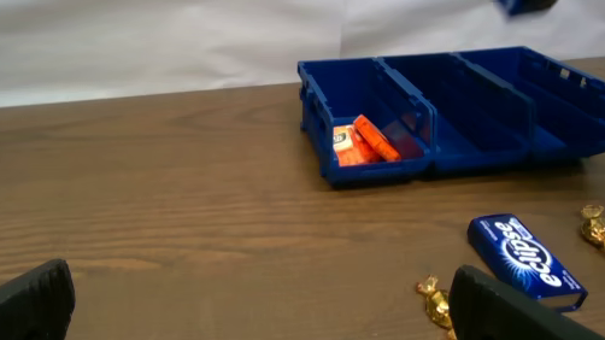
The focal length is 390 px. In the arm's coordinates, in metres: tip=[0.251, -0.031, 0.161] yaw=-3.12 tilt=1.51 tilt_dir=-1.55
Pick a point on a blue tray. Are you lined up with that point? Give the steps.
Blue tray: at (476, 110)
Spot straight below the gripper: below the picture
Error right in the picture ≈ 0.228 m
Error up in the picture ≈ 0.350 m
Picture right, in the arm's axes = (cos(yaw), sin(yaw)) = (cos(-3.12), sin(-3.12)) = (-1.000, -0.022)
Picture up, in the arm's axes = (-sin(yaw), cos(yaw)) = (0.022, -1.000)
Move = error right × picture right + error up × picture up = 0.228 × (-1.000, -0.022) + 0.350 × (0.022, -1.000) = (-0.220, -0.355) m
New position = tip + move = (0.251, -0.031) + (-0.220, -0.355) = (0.031, -0.386) m
Distance to move = √((-0.220)² + (-0.355)²) = 0.418 m
Lined up (within 0.02 m)? 0.418 ≥ 0.02, so no
